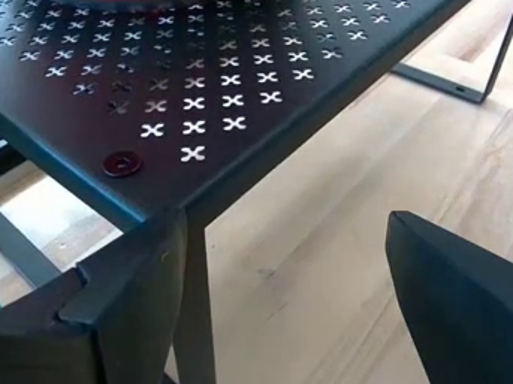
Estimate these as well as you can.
Determine whether the gripper is lined up with the black perforated stand at pixel (211, 76) to a tolerance of 50 mm. Yes
How far forward of the tool tip is the black perforated stand at pixel (211, 76), along the tool axis? About 62 mm.
